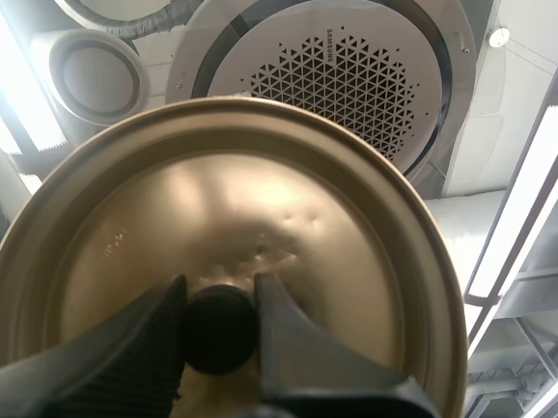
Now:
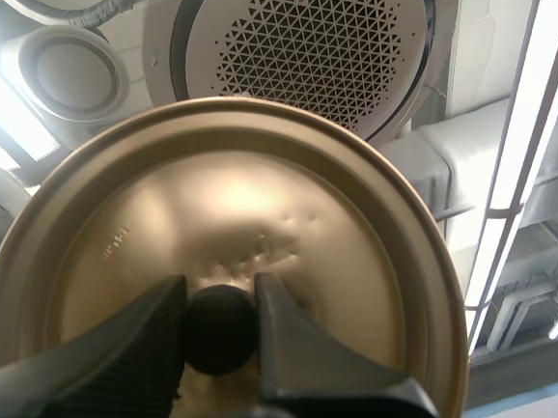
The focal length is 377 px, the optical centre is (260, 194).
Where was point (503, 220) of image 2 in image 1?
[479, 308]
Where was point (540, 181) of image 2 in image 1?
[521, 277]
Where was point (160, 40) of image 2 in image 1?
[189, 65]
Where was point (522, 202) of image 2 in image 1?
[501, 294]
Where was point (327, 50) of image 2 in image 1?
[344, 110]
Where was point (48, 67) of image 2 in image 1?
[76, 65]
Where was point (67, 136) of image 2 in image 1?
[76, 134]
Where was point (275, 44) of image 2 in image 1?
[296, 94]
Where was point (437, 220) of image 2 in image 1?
hidden
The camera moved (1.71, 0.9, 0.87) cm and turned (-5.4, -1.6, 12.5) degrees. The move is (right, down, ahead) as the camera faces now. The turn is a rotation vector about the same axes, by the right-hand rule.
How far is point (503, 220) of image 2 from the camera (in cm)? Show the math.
Same point in image 1: (479, 308)
Lens distortion: small
Corrected for the turn = (479, 308) rotated by (5.4, 1.6, -12.5) degrees = (505, 221)
Disparity in x = 505 - 503 = 2 px, too small to triangulate
Depth by eye ~ 175.2 cm
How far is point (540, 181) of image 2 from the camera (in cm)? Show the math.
Same point in image 1: (521, 277)
Lens distortion: small
Corrected for the turn = (521, 277) rotated by (5.4, 1.6, -12.5) degrees = (542, 182)
Disparity in x = 542 - 540 = 2 px, too small to triangulate
Depth by eye ~ 177.7 cm
